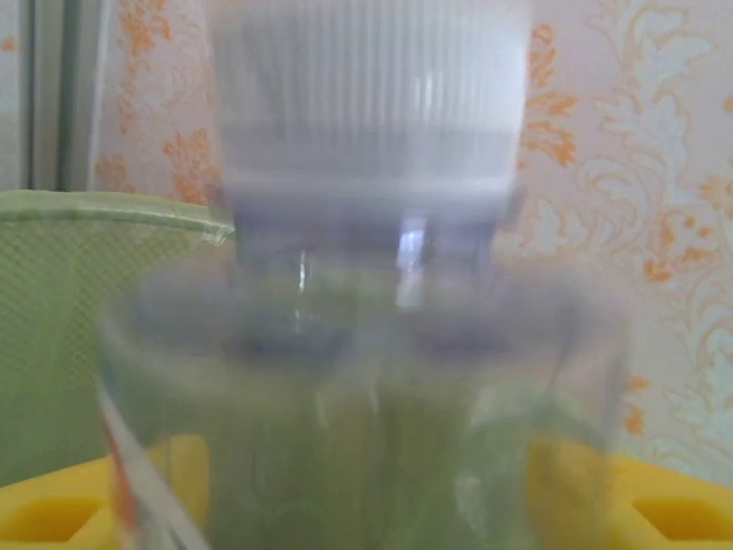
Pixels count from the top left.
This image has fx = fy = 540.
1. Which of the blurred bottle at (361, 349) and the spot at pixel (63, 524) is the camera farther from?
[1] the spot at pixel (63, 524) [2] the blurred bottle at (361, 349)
2
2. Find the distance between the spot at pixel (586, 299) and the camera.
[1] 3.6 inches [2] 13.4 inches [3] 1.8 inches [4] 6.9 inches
4
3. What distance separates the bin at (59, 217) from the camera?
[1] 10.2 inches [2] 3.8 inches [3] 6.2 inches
3
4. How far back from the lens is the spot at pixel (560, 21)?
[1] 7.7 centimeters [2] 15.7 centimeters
2
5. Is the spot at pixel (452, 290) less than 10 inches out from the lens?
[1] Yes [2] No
1
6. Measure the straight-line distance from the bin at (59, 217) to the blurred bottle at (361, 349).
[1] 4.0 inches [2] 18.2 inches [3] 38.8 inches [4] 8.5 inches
1
